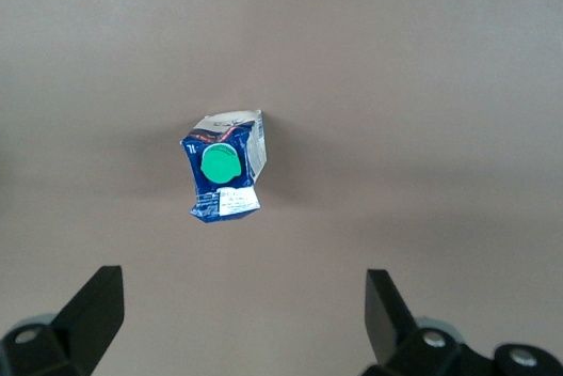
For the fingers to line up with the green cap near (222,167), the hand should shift 0.033 metres left.
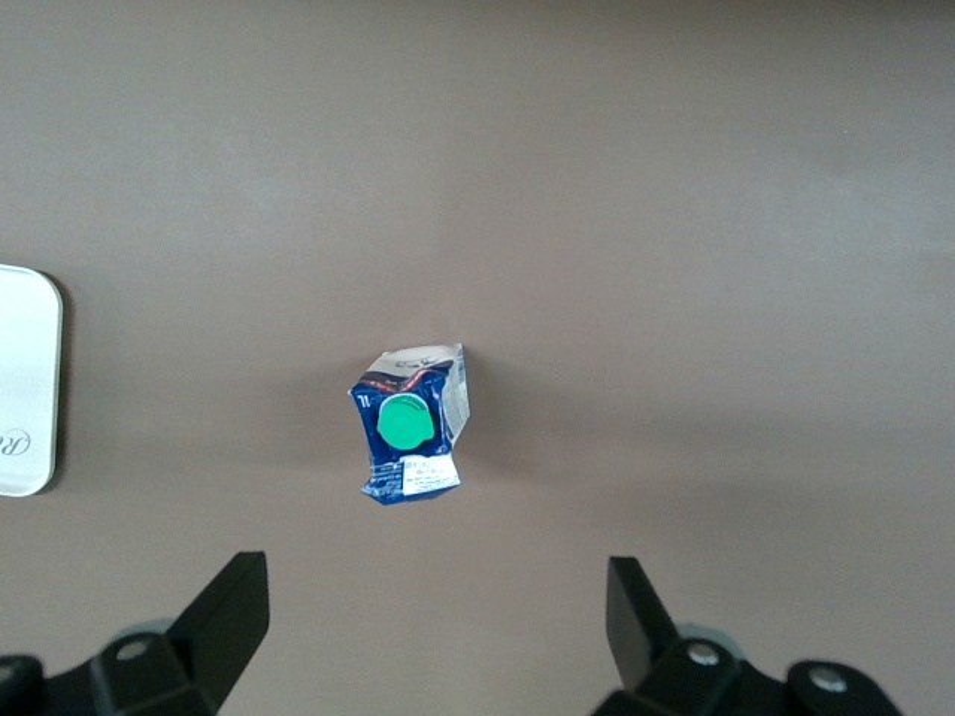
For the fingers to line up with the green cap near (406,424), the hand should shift 0.032 metres left.
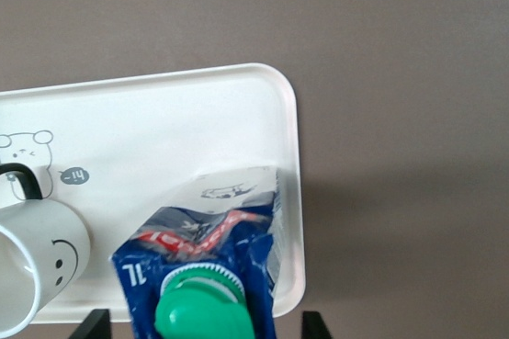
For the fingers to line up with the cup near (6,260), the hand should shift 0.196 metres left.
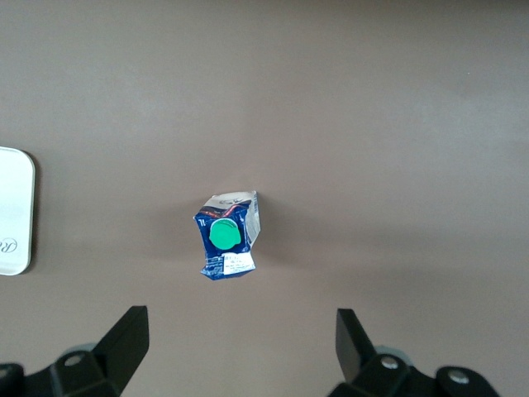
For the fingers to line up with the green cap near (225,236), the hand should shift 0.032 metres left.
